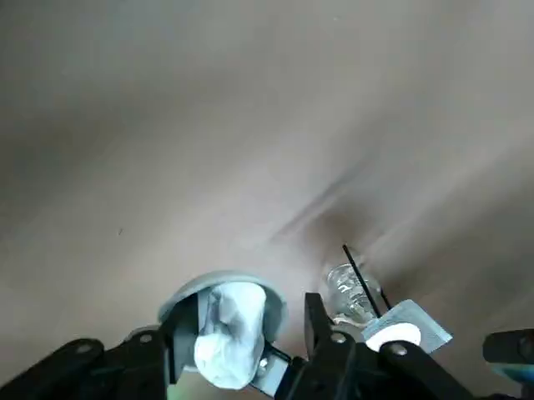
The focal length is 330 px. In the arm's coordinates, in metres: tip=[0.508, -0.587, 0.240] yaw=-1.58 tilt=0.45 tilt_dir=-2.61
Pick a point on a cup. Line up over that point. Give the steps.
Cup: pixel (273, 312)
Going straight down, the gripper lands at: (251, 309)
Gap right in the image ≈ 0.013 m
Gap up in the image ≈ -0.016 m
Image right, in the arm's axes = (cos(yaw), sin(yaw)) = (cos(-1.58), sin(-1.58)) = (-0.009, -1.000)
Image up, in the arm's axes = (-sin(yaw), cos(yaw)) = (1.000, -0.009)
Move = gap right × image right + gap up × image up = 0.013 × (-0.009, -1.000) + (-0.016) × (1.000, -0.009) = (-0.016, -0.013) m
Goal = tip + move = (0.508, -0.587) + (-0.016, -0.013) = (0.492, -0.600) m
Length of the move = √((-0.016)² + (-0.013)²) = 0.021 m
Lined up already (within 0.02 m)? 0.021 ≥ 0.02, so no
